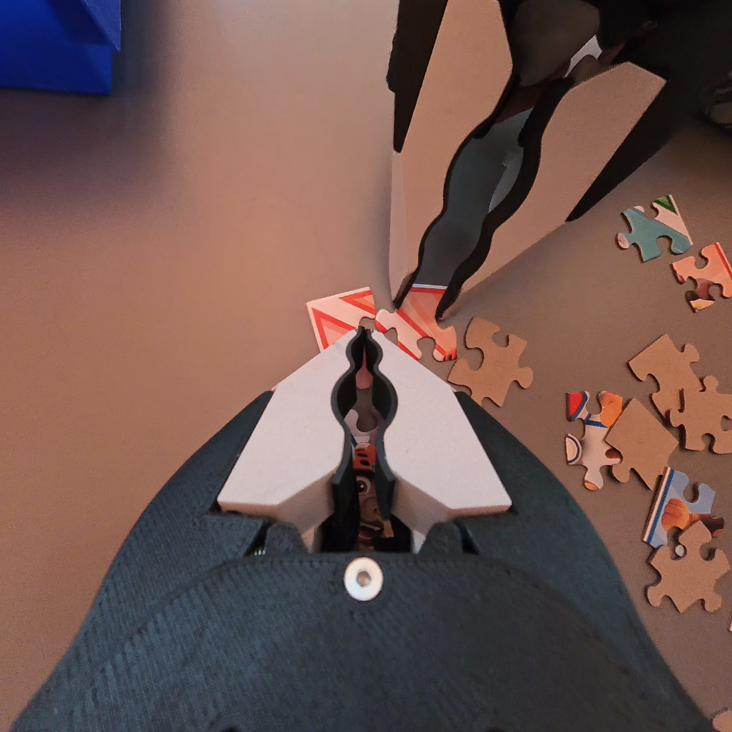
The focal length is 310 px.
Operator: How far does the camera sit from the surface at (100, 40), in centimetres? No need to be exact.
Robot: Roughly 12 centimetres.
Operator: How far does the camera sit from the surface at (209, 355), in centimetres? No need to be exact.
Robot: Roughly 14 centimetres.
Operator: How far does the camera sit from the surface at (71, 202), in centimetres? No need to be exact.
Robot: Roughly 14 centimetres.
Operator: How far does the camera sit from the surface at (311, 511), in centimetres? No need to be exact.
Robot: Roughly 7 centimetres.
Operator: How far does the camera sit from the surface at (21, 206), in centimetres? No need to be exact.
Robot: Roughly 14 centimetres.
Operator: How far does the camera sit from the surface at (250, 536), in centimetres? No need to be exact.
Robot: Roughly 6 centimetres.
